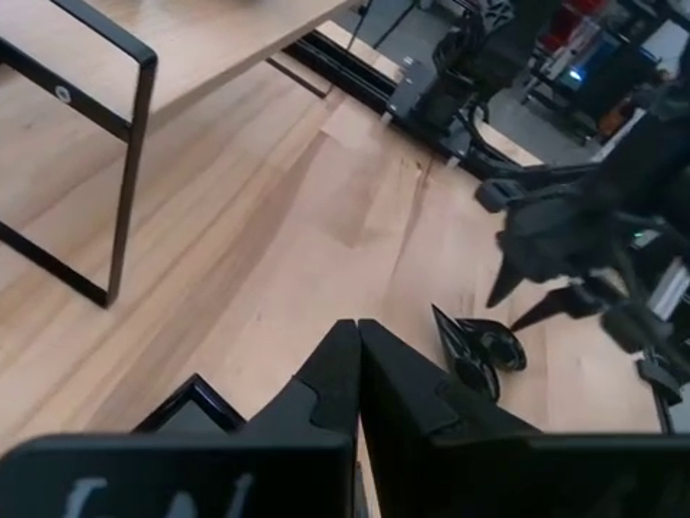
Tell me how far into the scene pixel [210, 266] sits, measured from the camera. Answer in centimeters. 35.4 cm.
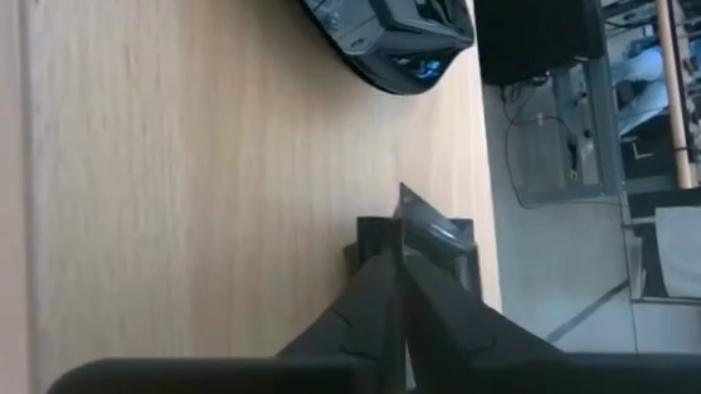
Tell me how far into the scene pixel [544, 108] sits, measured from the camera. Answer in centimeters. 255.6 cm.
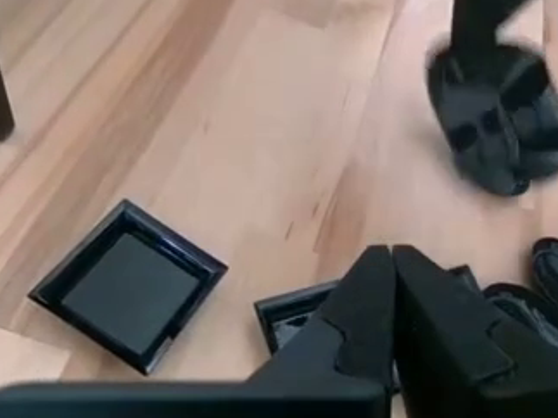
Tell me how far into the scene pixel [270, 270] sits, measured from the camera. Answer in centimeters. 30.2 cm.
